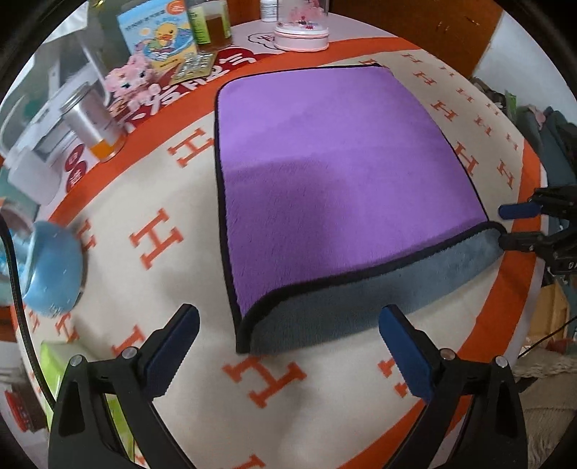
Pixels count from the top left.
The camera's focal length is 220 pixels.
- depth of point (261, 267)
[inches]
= 7
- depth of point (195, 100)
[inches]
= 9
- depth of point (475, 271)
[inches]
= 6
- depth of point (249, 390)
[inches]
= 6
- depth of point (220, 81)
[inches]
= 10
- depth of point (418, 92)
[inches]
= 10
